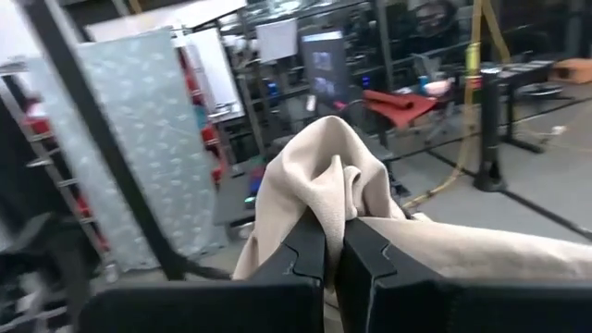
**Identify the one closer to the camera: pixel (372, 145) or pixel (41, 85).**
Of pixel (372, 145) and pixel (41, 85), the shallower in depth is pixel (372, 145).

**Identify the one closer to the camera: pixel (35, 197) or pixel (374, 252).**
Of pixel (35, 197) and pixel (374, 252), the shallower in depth is pixel (374, 252).

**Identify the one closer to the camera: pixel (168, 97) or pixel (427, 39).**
Of pixel (168, 97) and pixel (427, 39), the shallower in depth is pixel (168, 97).

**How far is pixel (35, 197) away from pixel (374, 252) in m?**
Measured in 3D, the distance from pixel (35, 197) to pixel (374, 252) is 3.29 m.

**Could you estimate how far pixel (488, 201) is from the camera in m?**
The range from the camera to pixel (488, 201) is 2.51 m.

